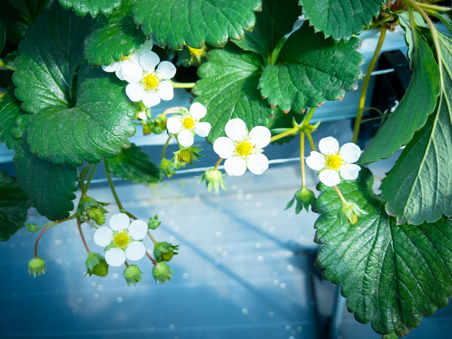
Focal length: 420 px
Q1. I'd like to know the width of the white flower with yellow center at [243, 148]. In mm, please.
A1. 32

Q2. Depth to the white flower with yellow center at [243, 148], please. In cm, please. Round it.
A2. 22

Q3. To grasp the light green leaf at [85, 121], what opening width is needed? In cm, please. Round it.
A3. 6

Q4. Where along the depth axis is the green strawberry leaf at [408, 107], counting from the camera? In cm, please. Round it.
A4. 21

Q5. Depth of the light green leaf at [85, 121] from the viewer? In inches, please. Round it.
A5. 8

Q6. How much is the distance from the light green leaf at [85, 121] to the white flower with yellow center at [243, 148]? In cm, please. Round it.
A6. 8

